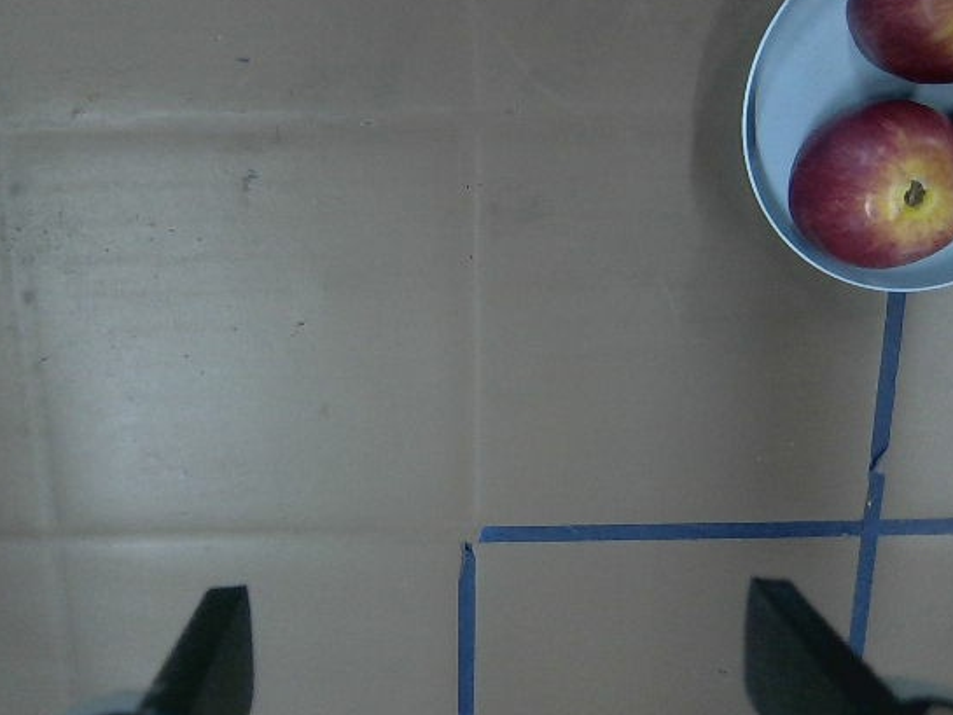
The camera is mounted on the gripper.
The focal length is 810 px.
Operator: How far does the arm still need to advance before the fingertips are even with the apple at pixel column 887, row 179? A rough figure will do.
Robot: Around 0.21 m to go.
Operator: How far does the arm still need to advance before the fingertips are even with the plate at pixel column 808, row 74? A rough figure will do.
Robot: Around 0.27 m to go.
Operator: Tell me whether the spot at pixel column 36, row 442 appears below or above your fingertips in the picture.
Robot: The spot at pixel column 36, row 442 appears above the fingertips in the picture.
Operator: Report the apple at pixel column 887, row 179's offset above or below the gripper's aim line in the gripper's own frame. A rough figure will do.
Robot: The TCP, moving up or down in the tool frame to center on the apple at pixel column 887, row 179, needs to go 0.10 m up.
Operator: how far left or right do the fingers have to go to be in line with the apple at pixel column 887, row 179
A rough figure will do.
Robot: 0.19 m right, more or less.
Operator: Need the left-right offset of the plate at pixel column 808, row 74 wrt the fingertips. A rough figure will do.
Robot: Roughly 0.18 m right for the plate at pixel column 808, row 74.
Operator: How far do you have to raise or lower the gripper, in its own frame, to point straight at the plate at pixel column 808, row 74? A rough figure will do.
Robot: It's 0.15 m up.
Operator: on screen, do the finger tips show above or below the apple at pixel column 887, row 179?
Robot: The finger tips appear below the apple at pixel column 887, row 179 in the picture.
